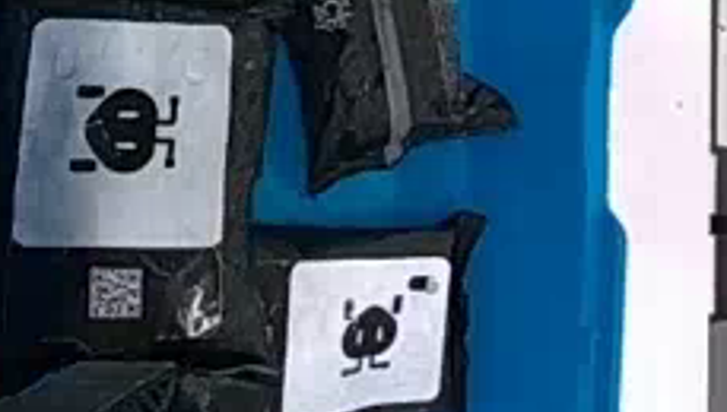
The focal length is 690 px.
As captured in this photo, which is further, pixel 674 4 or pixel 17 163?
pixel 674 4

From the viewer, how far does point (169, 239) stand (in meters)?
0.21

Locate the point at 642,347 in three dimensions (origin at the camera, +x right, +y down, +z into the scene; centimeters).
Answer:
(16.1, 8.2, 38.9)

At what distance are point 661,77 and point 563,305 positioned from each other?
0.20 metres

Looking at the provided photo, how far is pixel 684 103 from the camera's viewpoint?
15.99 inches

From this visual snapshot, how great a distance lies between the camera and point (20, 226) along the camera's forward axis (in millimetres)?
203

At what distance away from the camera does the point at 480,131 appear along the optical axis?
28.2cm

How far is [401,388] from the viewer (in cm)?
27.9

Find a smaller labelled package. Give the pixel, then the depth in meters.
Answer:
(369, 343), 0.269 meters

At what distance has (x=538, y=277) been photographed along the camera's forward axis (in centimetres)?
27.8

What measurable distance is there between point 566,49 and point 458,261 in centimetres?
10.0

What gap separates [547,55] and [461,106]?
0.05 metres

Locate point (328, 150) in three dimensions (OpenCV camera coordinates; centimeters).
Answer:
(-1.2, -2.1, 25.5)

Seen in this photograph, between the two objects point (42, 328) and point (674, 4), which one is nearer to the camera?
point (42, 328)

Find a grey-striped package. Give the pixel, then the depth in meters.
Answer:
(379, 11), 0.249 meters

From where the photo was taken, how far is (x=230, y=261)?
225mm

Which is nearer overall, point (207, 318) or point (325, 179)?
point (207, 318)

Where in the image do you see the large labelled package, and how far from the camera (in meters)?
(125,134), 0.206 meters

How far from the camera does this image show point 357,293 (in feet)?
0.87

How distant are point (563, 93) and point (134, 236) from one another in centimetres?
16.9
